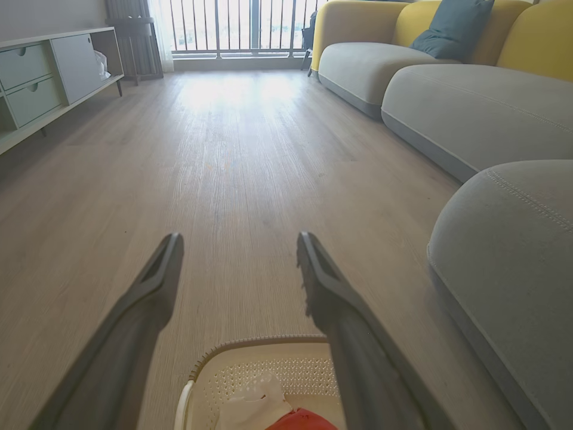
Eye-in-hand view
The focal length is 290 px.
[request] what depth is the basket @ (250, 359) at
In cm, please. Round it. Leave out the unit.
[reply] 45
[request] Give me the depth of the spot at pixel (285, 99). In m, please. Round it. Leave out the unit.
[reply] 2.08
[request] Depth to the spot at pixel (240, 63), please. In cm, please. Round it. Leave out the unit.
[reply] 295
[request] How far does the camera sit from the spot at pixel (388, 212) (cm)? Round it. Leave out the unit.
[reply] 100
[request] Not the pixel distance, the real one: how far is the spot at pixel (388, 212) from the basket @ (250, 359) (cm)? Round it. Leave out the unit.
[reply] 71
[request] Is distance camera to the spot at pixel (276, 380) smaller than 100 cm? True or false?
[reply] true
